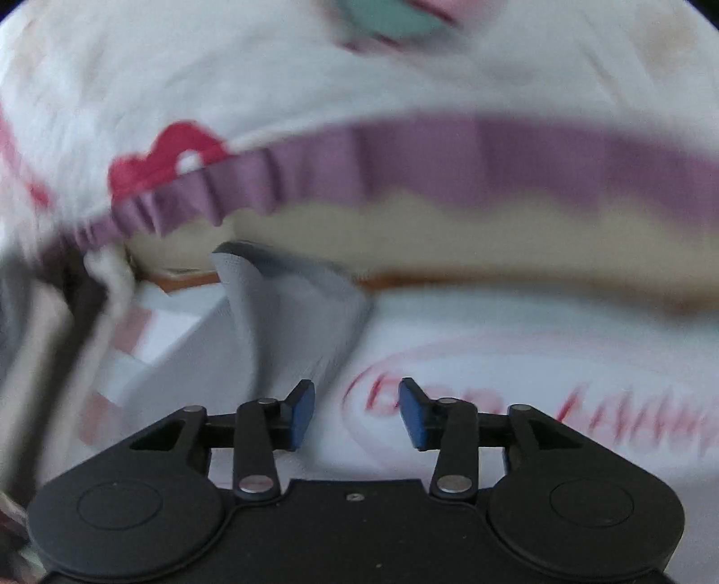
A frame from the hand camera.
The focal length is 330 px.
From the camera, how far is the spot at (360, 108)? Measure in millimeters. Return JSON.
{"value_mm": 136}

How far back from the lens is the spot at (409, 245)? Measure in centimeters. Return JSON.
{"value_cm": 21.8}

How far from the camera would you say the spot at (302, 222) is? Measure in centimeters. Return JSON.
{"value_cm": 23.1}

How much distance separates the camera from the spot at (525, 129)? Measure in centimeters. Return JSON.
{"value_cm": 11.6}

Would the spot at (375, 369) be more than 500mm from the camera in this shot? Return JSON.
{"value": false}

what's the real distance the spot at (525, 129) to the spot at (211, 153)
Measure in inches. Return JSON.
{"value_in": 7.1}

